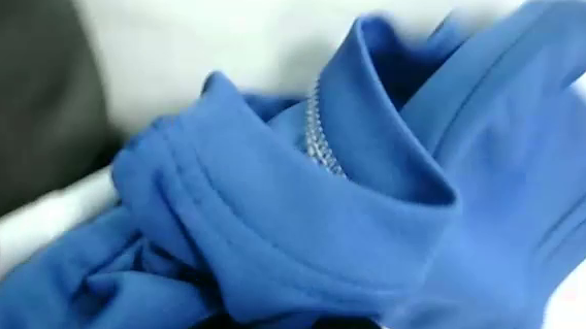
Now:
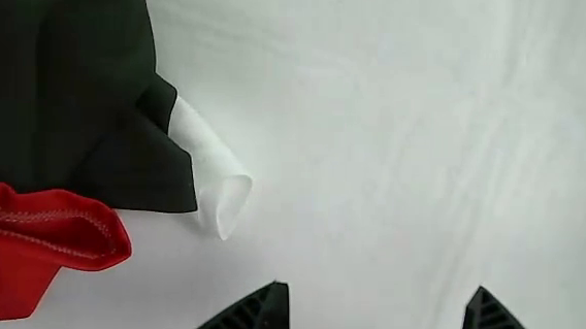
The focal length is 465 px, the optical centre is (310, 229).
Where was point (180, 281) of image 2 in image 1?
out of view
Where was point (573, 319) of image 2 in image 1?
out of view
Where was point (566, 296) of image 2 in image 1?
out of view
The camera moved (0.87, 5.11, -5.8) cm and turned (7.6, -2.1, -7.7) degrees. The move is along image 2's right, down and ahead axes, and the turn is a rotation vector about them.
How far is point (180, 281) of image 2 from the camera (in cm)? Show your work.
In image 1: out of view, so can't triangulate
Depth ≈ 24.5 cm
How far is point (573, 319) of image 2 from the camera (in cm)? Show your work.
In image 1: out of view, so can't triangulate
Depth ≈ 23.4 cm
